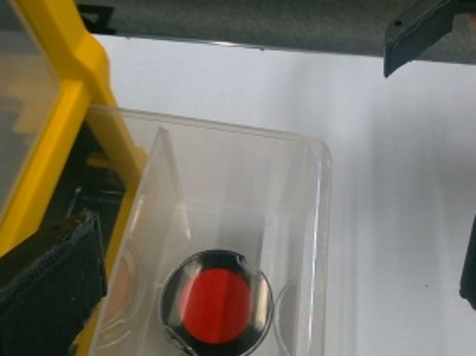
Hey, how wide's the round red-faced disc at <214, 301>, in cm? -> 4.0cm.
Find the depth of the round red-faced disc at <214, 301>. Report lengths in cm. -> 20.1cm.
